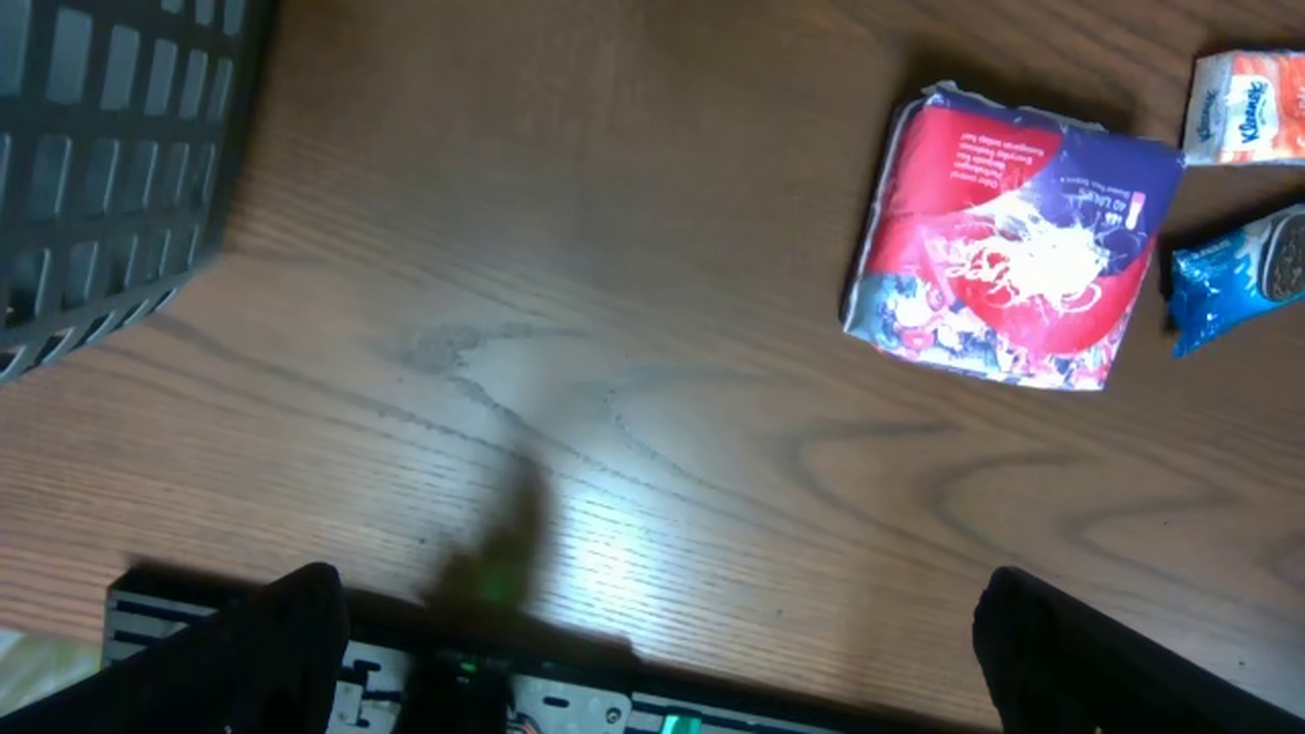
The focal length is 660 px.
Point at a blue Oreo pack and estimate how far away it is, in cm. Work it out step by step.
Position in the image: (1238, 278)
Opposite edges: (1221, 237), (1254, 316)
Apparent size = √((1254 - 1221)² + (316 - 237)²) = 86 px
Physical size ≈ 4.7 cm
Distance = focal length · physical size / apparent size = 660 · 4.7 / 86 = 36.1 cm
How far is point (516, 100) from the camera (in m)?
0.329
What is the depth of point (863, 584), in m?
0.413
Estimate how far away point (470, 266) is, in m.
0.347
